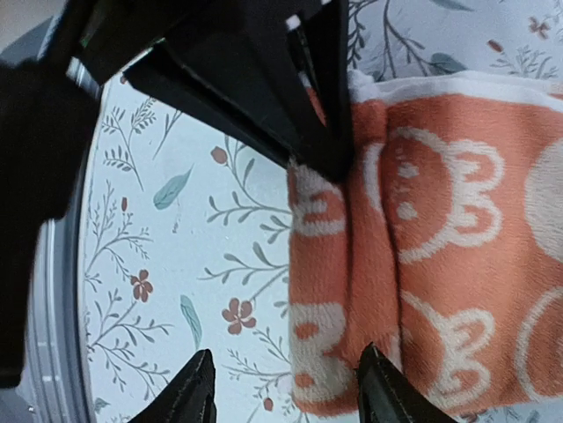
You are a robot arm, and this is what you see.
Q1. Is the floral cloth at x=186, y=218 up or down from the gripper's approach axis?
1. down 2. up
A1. 2. up

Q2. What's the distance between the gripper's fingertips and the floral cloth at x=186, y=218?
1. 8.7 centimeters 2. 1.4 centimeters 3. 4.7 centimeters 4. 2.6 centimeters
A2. 1. 8.7 centimeters

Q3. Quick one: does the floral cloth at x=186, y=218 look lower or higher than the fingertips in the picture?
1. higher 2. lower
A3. 1. higher

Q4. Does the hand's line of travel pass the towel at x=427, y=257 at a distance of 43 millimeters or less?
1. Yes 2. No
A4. 2. No

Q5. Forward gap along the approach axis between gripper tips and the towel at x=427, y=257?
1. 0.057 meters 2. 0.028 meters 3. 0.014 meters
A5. 3. 0.014 meters

